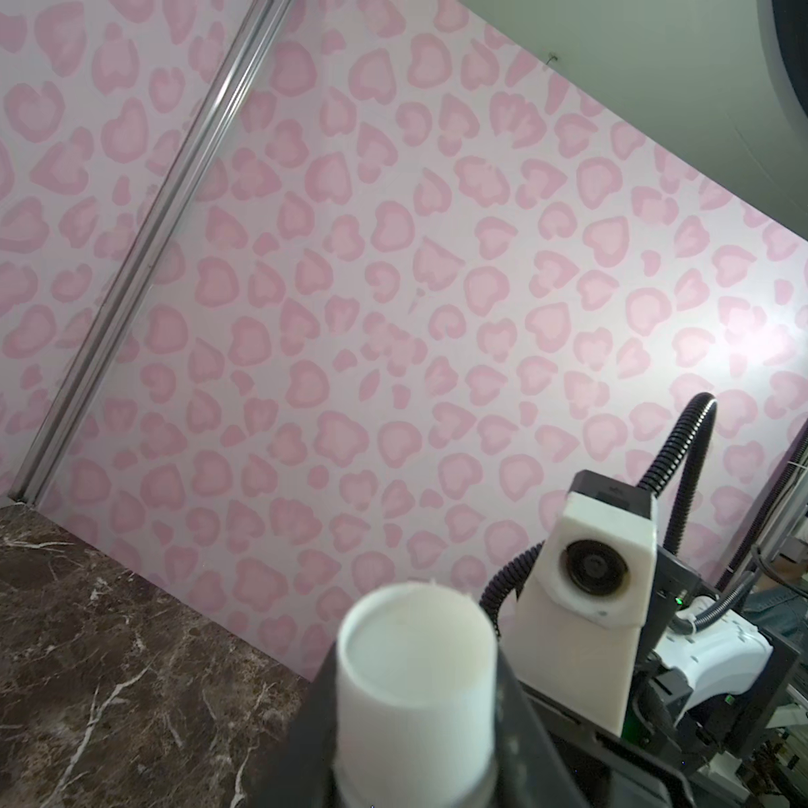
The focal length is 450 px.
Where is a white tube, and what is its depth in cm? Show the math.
Pixel: (417, 641)
Endpoints: (336, 694), (494, 696)
Size in pixels = √((494 - 336)² + (696 - 694)²) = 158 px
Real size ≈ 2.2 cm
Depth = focal length × real size / size in pixels = 450 × 2.2 / 158 = 6.3 cm
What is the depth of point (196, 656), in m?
0.60
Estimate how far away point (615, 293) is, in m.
0.71
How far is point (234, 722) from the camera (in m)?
0.56
